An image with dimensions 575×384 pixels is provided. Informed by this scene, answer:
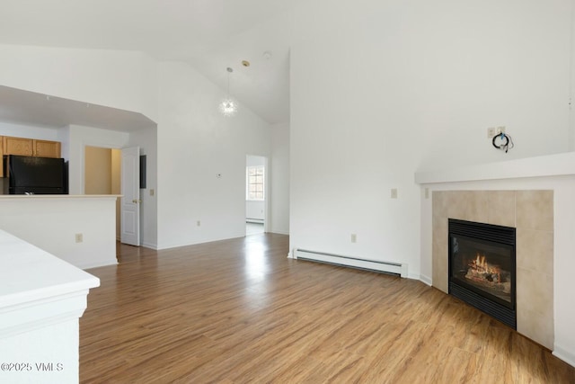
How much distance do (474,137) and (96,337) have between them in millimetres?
4335

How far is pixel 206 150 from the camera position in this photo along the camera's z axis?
266 inches

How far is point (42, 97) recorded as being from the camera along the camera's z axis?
4301 mm

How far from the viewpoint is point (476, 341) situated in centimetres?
233

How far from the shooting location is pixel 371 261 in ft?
14.2

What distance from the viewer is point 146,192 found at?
6152 mm

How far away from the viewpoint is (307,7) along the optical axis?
15.0 feet

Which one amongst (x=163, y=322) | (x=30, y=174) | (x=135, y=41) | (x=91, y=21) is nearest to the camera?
(x=163, y=322)

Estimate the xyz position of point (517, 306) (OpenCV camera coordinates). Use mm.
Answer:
(1910, 950, 2494)

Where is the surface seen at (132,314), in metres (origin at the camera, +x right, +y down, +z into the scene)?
(-1.46, 1.15, 2.81)

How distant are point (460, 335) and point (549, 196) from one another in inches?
49.9

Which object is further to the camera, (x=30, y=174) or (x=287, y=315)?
(x=30, y=174)

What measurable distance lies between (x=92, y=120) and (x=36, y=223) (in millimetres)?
2385

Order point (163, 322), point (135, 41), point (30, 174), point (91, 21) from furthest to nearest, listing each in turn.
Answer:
point (30, 174), point (135, 41), point (91, 21), point (163, 322)

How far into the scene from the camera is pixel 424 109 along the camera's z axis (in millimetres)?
3898

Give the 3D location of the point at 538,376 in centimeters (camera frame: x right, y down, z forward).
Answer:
(159, 117, 190)

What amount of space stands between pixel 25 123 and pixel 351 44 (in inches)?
249

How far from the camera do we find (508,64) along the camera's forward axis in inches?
133

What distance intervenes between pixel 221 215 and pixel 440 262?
16.2ft

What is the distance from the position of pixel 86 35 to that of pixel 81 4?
0.90m

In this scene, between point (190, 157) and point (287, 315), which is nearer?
point (287, 315)

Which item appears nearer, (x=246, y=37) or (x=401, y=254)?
(x=401, y=254)

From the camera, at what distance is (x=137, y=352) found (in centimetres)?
216
